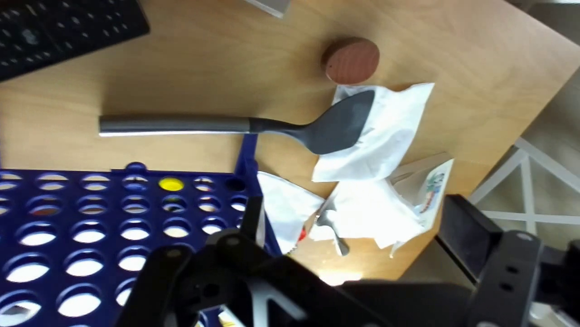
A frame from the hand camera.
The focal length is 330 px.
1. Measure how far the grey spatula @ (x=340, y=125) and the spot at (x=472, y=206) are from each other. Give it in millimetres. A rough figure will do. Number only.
317
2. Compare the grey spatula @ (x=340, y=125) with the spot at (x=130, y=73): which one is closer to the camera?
spot at (x=130, y=73)
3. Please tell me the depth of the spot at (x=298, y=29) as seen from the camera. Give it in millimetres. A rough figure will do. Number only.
370
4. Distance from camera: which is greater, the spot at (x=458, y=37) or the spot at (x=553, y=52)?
spot at (x=553, y=52)
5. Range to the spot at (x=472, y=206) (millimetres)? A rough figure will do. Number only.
140
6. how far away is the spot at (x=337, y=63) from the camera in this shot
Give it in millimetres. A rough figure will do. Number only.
382
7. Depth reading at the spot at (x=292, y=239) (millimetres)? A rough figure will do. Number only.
582
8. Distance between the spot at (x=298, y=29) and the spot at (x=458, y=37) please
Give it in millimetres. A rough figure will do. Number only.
231
